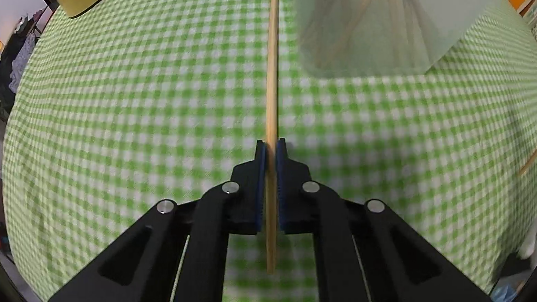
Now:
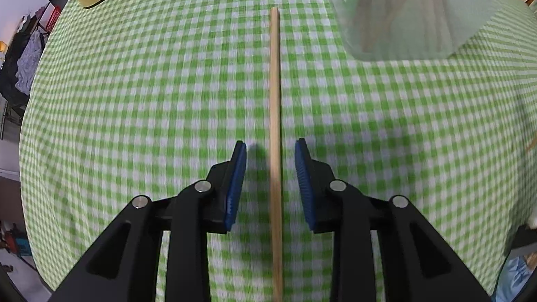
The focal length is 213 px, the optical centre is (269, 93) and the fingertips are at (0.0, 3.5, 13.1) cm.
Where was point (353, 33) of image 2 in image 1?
[305, 49]
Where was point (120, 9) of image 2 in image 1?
[103, 20]
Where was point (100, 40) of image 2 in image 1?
[83, 50]
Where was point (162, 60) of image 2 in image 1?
[145, 72]
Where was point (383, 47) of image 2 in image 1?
[342, 62]
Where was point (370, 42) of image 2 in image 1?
[325, 58]
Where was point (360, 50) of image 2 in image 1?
[313, 66]
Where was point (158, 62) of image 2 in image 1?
[140, 75]
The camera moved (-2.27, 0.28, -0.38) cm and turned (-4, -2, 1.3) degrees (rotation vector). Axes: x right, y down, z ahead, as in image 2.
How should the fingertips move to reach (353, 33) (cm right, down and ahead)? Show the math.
In image 1: (305, 49)
Lens distortion: too large to triangulate
Depth ≈ 14.2 cm
Right of the camera ≈ 6.1 cm
Down from the camera ≈ -4.4 cm
From the fingertips = (right, down, depth) − fingertips = (6.1, -4.4, 14.2) − (0.0, 3.5, 13.1) = (6.1, -7.9, 1.1) cm
Between the fingers? no
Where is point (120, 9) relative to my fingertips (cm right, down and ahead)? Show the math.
In image 1: (103, 20)
Lens distortion: too large to triangulate
Depth ≈ 21.7 cm
Right of the camera ≈ -20.1 cm
Down from the camera ≈ -11.4 cm
From the fingertips = (right, down, depth) − fingertips = (-20.1, -11.4, 21.7) − (0.0, 3.5, 13.1) = (-20.1, -14.9, 8.6) cm
Between the fingers? no
